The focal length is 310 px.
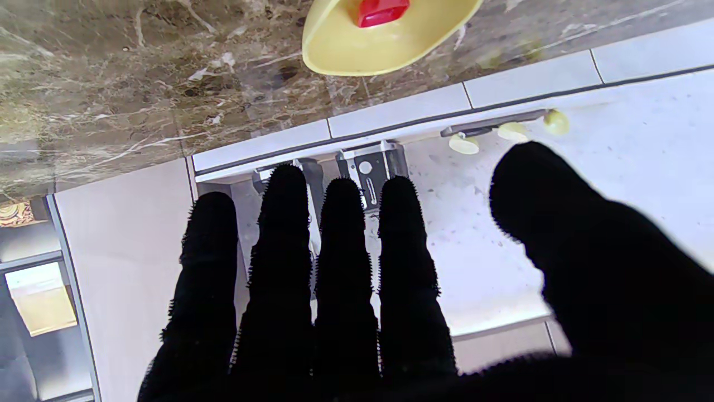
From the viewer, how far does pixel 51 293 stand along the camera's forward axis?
1.486 ft

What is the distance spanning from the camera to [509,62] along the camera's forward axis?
37.0 centimetres

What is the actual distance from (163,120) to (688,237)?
723 mm

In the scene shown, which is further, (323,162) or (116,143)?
(323,162)

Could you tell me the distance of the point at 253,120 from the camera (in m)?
0.348

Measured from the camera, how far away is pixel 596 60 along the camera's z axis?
0.518 meters

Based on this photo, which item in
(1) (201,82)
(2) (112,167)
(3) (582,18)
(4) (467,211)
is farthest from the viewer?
(4) (467,211)

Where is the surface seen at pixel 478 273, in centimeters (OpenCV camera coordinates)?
(20.0, 11.1, 46.1)

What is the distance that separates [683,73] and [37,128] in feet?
2.932

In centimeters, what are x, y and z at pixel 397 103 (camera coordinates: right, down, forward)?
(7.9, -15.1, 47.7)

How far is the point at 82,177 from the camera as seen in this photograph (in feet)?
1.281

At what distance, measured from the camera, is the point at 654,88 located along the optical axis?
511 millimetres

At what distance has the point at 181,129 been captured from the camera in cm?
32.5

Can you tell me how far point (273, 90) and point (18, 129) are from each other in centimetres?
20.9

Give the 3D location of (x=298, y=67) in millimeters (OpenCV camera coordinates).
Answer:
(-41, -113, 261)

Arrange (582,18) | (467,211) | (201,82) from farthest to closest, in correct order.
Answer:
(467,211) → (582,18) → (201,82)

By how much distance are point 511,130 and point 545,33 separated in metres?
0.209

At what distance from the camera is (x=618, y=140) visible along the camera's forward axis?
493 millimetres

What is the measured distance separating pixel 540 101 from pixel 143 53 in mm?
557

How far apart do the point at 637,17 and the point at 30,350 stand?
91.6 centimetres

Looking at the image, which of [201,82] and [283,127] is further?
[283,127]

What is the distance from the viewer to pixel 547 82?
20.08 inches

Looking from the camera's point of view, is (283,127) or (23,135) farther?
(283,127)
